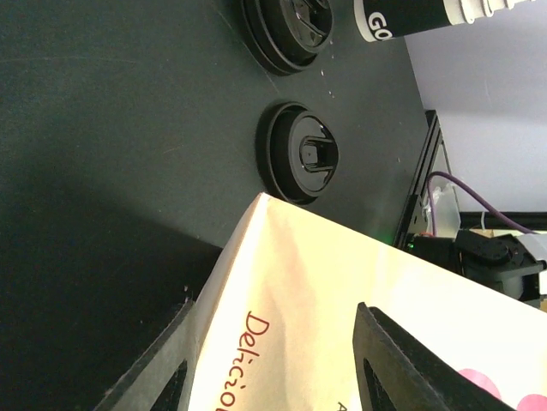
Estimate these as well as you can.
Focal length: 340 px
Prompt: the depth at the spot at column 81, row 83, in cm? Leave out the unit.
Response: 16.0

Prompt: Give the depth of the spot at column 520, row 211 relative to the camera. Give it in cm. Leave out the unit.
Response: 76.3

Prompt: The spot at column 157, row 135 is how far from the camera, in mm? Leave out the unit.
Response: 190

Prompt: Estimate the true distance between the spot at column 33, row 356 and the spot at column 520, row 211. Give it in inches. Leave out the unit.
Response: 36.0

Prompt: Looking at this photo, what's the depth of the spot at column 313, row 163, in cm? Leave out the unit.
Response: 28.1

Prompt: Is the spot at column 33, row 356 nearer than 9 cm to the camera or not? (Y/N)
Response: N.

